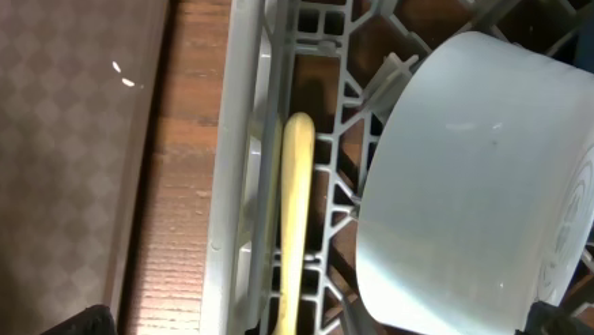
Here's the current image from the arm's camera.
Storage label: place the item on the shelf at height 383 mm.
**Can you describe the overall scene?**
A grey plastic basket with an openwork base stands on a brown wooden surface, with a pale container and a slender yellowish object inside it. To the left is a flat brown item with a checkered pattern. Dark parts of what looks like a gripper show at the bottom edge.

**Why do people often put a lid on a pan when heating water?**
A lid traps heat and steam, so the water boils sooner and less energy is used.

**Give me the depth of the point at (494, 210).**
approx. 4.6 inches

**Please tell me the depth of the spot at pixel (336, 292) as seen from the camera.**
approx. 8.9 inches

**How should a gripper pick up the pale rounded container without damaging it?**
Grip it gently by the rim or sides and lift it straight up so it isn't squashed or caught on its surroundings.

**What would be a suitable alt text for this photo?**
A close view from above of a grey lattice basket on a wooden surface, holding a pale rounded container and a slim yellowish item.

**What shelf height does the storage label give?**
383 mm

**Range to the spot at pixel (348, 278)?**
approx. 9.5 inches

